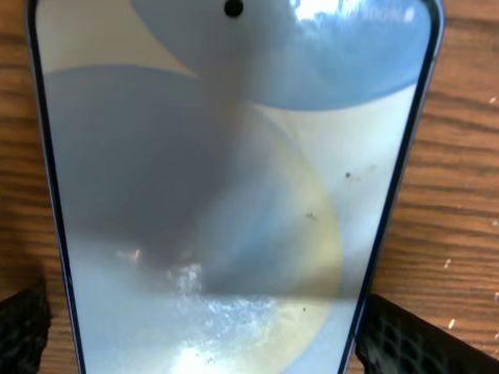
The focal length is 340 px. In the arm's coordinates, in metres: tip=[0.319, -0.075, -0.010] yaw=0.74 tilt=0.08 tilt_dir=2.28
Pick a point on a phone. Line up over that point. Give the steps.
Phone: at (231, 107)
Where the gripper would land: (200, 307)
Offset right in the image ≈ 0.006 m
Offset up in the image ≈ 0.057 m
Image right, in the arm's axes = (cos(yaw), sin(yaw)) = (cos(0.74), sin(0.74)) = (0.738, 0.674)
Image up, in the arm's axes = (-sin(yaw), cos(yaw)) = (-0.674, 0.738)
Move = offset right * image right + offset up * image up = 0.006 * (0.738, 0.674) + 0.057 * (-0.674, 0.738) = (-0.034, 0.046) m
New position = tip + move = (0.319, -0.075) + (-0.034, 0.046) = (0.285, -0.029) m
Length of the move = sqrt((-0.034)^2 + 0.046^2) = 0.057 m
Lined up already (within 0.02 m)? 0.057 >= 0.02, so no
